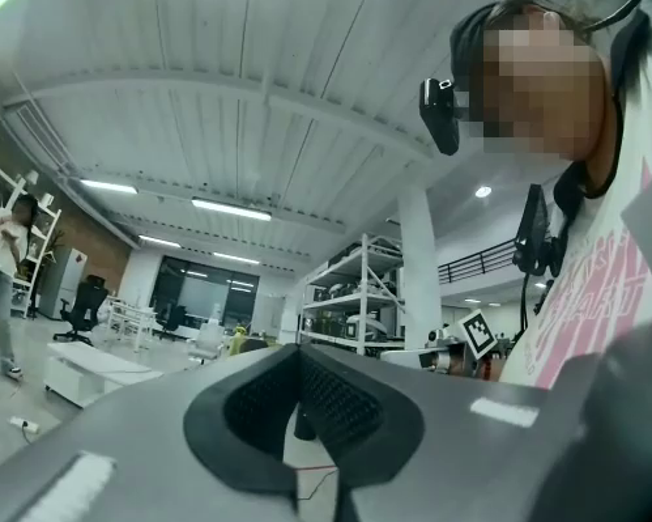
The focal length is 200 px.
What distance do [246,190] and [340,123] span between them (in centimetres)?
185.4

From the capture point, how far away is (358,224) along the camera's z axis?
318.1cm

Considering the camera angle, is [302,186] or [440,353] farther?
[302,186]

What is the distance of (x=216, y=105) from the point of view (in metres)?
1.435

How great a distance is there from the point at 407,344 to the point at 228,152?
2.880 metres

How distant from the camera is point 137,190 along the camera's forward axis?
2.115 metres

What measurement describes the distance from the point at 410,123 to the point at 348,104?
0.645m

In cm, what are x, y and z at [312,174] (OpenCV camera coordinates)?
(-15.2, -112.7, 244.4)

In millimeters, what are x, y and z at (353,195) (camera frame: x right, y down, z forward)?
(415, -952, 2823)

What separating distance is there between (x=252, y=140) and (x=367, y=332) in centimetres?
234.8

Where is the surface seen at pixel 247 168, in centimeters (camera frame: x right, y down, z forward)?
(-101.3, -123.6, 231.8)

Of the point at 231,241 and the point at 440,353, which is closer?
the point at 440,353

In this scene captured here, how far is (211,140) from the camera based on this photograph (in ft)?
6.040

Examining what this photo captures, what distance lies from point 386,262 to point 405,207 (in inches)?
25.80

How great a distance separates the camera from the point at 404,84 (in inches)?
50.55

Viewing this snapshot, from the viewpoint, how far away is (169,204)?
3.105m

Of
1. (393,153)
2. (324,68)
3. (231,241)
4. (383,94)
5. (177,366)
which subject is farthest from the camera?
(231,241)

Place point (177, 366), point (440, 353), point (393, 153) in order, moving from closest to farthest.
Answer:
1. point (440, 353)
2. point (393, 153)
3. point (177, 366)

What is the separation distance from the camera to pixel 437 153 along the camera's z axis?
179.1 centimetres

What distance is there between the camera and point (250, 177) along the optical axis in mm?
2074

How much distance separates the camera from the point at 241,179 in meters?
2.531

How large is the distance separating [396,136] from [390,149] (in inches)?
13.08

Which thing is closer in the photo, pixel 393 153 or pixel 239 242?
pixel 393 153
